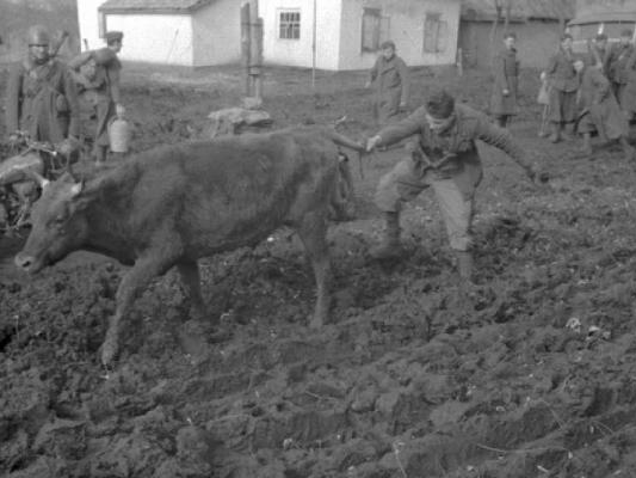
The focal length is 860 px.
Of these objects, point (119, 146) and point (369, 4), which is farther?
point (369, 4)

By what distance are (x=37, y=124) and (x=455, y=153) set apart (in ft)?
13.6

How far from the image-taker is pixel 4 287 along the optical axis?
6.88m

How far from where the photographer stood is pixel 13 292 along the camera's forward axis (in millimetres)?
6834

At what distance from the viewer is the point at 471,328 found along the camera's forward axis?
6331 mm

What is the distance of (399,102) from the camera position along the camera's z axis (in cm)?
1489

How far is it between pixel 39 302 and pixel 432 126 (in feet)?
11.1

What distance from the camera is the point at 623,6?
26.7 metres

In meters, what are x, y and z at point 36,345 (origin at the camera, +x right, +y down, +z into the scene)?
(-1.90, 0.72, 5.78)

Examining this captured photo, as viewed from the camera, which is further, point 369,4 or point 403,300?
point 369,4

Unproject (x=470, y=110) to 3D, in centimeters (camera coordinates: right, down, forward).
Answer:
(127, -107, 715)

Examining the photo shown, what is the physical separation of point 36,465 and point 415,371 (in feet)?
7.65

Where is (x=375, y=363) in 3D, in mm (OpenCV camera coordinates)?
(373, 811, 5582)

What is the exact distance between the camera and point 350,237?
8.41 metres

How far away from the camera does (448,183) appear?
24.2 ft

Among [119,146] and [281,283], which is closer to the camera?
[281,283]

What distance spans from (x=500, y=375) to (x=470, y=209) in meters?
2.26

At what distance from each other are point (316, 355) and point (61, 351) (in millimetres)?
1691

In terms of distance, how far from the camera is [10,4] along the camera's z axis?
1377 inches

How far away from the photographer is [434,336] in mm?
6215

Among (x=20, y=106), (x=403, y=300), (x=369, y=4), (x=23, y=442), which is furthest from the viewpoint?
(x=369, y=4)

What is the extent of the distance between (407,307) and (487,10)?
26.4m

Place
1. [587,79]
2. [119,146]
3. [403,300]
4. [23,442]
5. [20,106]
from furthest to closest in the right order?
1. [587,79]
2. [119,146]
3. [20,106]
4. [403,300]
5. [23,442]
